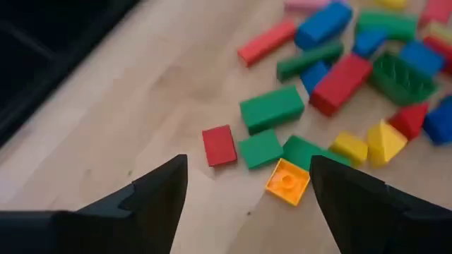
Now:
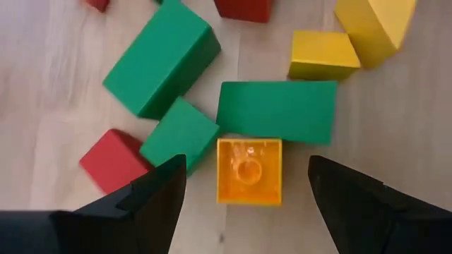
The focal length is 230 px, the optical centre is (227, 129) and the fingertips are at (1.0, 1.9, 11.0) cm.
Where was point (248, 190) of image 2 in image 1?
[283, 190]
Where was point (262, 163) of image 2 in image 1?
[296, 180]
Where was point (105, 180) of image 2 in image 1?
[211, 148]
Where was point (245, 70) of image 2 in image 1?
[309, 134]
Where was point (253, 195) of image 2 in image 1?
[284, 193]
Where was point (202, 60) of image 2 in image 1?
[290, 118]
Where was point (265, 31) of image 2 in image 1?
[328, 121]
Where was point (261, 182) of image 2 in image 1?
[291, 189]
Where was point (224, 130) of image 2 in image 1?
[282, 157]
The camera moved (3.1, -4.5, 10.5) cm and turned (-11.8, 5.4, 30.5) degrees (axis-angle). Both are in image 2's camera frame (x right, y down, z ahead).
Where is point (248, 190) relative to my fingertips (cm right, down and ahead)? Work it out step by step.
In image 1: (283, 190)
Lens distortion: small
With the camera's turn undone = (283, 190) rotated by (11.8, -5.4, -30.5) degrees = (271, 113)
Shift in y = 113 − 190 = -77 px
Pixels from centre = 113 − 129 = -16 px
Depth = (focal length × move down − pixels from centre × move ahead) ÷ shift = (230 × (-4.5) − (-16) × 10.5) ÷ (-77) = (-1035 − (-168)) ÷ (-77) = -867 ÷ (-77) = 11.3 cm
Right of the camera = (x − centre x) × depth ÷ focal length = (248 − 227) × 11.3 ÷ 230 = 1.0 cm
Down from the camera = (y − centre y) × depth ÷ focal length = (190 − 129) × 11.3 ÷ 230 = 3.0 cm
Offset = (right, down, depth) − fingertips = (1.0, 3.0, 11.3) − (1.0, 1.9, 11.0) = (0.0, 1.1, 0.3) cm
If I closed now, would that point be between the fingertips? maybe
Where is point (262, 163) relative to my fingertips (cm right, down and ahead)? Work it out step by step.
In image 1: (296, 180)
Lens distortion: small
With the camera's turn undone = (296, 180) rotated by (11.8, -5.4, -30.5) degrees = (277, 98)
Shift in y = 98 − 163 = -65 px
Pixels from centre = 98 − 129 = -31 px
Depth = (focal length × move down − pixels from centre × move ahead) ÷ shift = (230 × (-4.5) − (-31) × 10.5) ÷ (-65) = (-1035 − (-325.5)) ÷ (-65) = -709.5 ÷ (-65) = 10.9 cm
Right of the camera = (x − centre x) × depth ÷ focal length = (262 − 227) × 10.9 ÷ 230 = 1.7 cm
Down from the camera = (y − centre y) × depth ÷ focal length = (163 − 129) × 10.9 ÷ 230 = 1.6 cm
Offset = (right, down, depth) − fingertips = (1.7, 1.6, 10.9) − (1.0, 1.9, 11.0) = (0.7, -0.3, -0.1) cm
If I closed now, would that point be between the fingertips? yes
